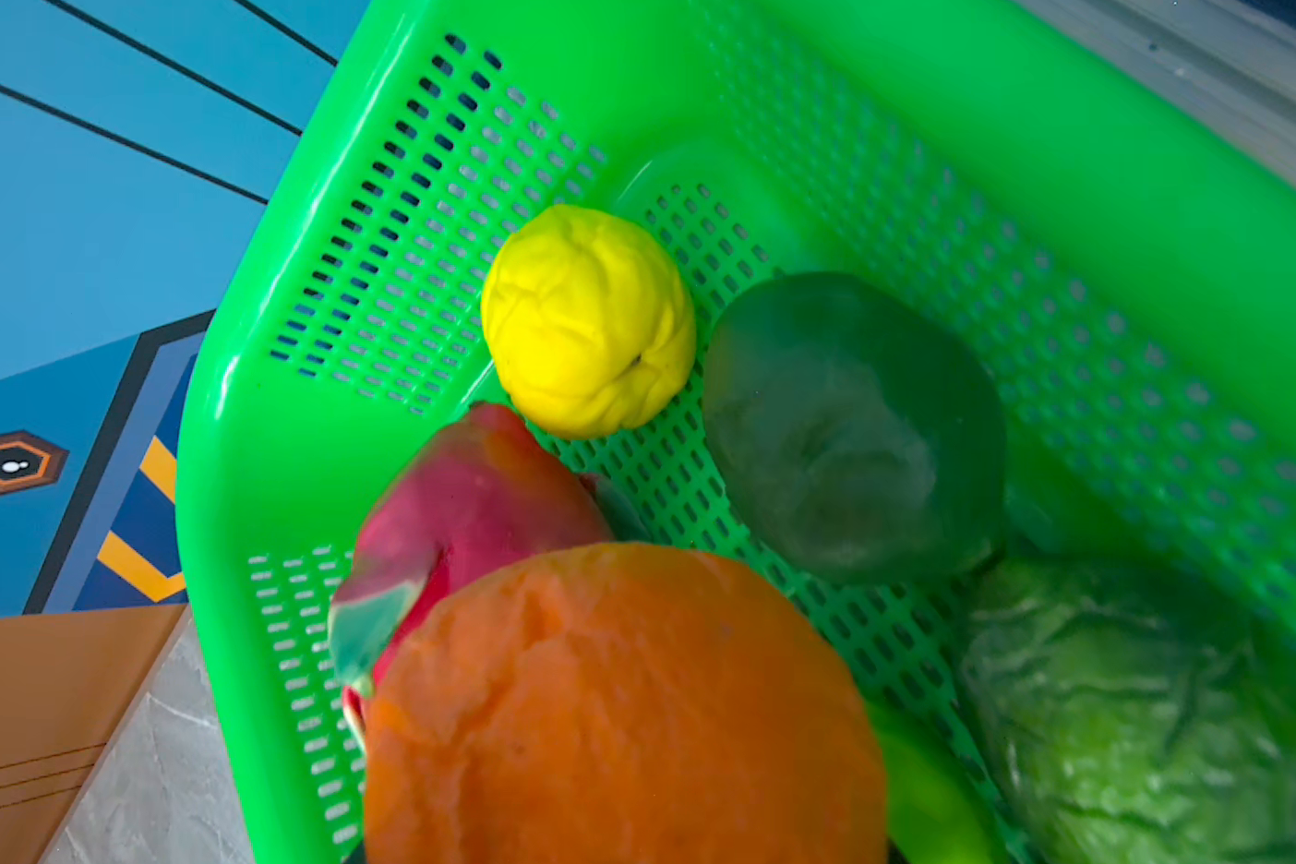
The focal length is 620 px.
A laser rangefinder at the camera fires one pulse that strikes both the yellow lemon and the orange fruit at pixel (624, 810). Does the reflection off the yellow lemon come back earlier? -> No.
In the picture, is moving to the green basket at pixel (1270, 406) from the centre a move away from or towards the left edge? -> Away from.
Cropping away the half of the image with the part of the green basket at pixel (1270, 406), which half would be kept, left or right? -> Left.
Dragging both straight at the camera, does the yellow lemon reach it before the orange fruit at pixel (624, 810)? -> No.
